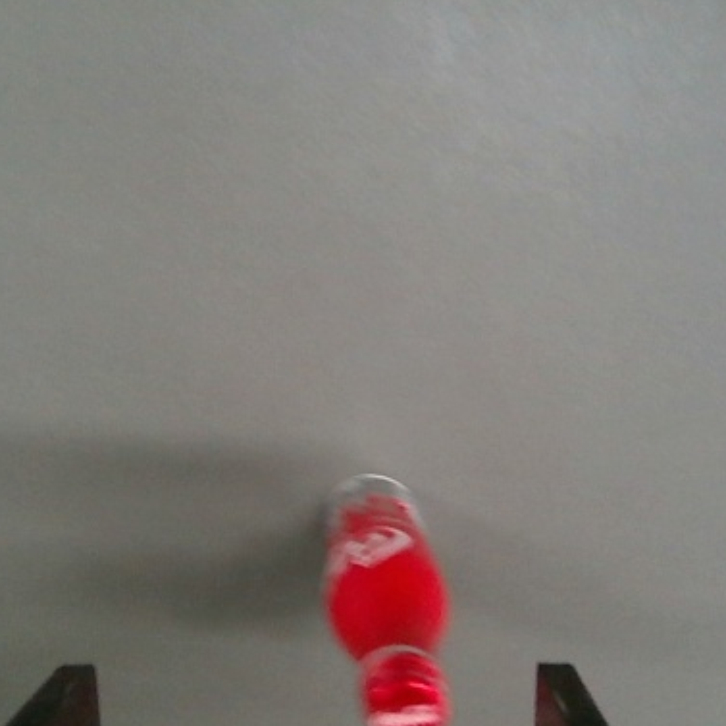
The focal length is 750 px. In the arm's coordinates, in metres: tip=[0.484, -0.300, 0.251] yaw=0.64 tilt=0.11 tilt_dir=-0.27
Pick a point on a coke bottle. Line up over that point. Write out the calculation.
Coke bottle: at (388, 599)
Where the gripper would land: (307, 422)
Offset right in the picture: about 0.029 m
Offset up in the picture: about -0.040 m
Picture right, in the arm's axes = (cos(yaw), sin(yaw)) = (cos(0.64), sin(0.64)) = (0.802, 0.597)
Picture up, in the arm's axes = (-sin(yaw), cos(yaw)) = (-0.597, 0.802)
Move = offset right * picture right + offset up * picture up = 0.029 * (0.802, 0.597) + (-0.040) * (-0.597, 0.802) = (0.047, -0.015) m
Goal = tip + move = (0.484, -0.300) + (0.047, -0.015) = (0.531, -0.315) m
Distance to move = sqrt(0.047^2 + (-0.015)^2) = 0.049 m
Lined up before the move (within 0.02 m)? 0.049 >= 0.02, so no
